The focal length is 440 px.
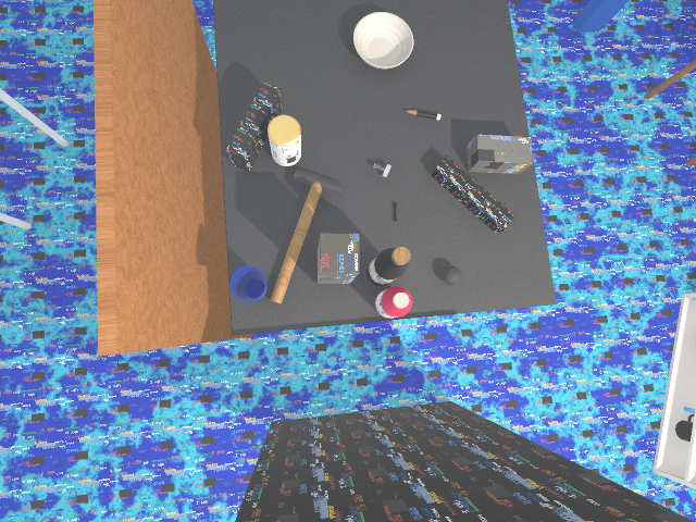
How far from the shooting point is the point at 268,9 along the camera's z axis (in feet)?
3.462

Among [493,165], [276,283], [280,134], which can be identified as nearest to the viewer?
[280,134]

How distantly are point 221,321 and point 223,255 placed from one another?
0.679ft

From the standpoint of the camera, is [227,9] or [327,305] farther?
[227,9]

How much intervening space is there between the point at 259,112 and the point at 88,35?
1579mm

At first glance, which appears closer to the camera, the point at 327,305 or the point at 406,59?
the point at 327,305

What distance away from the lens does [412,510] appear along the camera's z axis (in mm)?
837

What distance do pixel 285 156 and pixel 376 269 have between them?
1.031 ft

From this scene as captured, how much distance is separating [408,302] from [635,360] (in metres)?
1.662

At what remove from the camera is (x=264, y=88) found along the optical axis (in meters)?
0.931

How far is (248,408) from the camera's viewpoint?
1791mm

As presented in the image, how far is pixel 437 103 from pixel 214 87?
69.0cm

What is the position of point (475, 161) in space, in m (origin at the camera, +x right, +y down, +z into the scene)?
(0.285, -0.222, 0.991)

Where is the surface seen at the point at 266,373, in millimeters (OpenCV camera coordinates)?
(-332, 461, 1818)

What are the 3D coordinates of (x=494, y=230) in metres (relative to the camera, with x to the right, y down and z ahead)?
(0.334, -0.071, 1.015)

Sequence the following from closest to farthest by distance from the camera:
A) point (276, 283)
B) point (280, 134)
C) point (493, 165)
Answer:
point (280, 134) → point (276, 283) → point (493, 165)

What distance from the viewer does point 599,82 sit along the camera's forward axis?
217.3cm

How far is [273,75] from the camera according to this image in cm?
103.1

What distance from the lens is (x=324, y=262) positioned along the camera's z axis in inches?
30.72

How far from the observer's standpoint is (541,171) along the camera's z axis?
2071 millimetres

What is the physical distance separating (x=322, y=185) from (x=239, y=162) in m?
0.183

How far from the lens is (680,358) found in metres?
1.979
